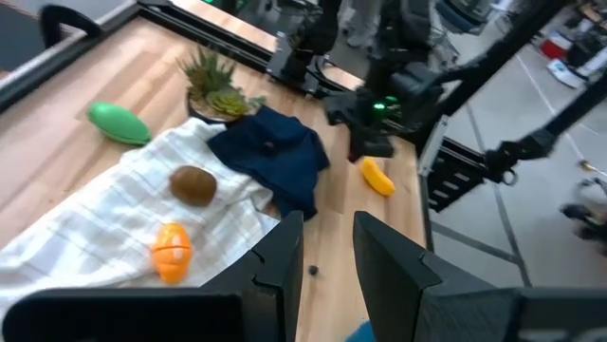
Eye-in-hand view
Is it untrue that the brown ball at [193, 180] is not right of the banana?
No.
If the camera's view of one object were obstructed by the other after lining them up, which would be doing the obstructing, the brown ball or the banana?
The brown ball.
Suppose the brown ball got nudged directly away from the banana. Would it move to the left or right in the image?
Left.
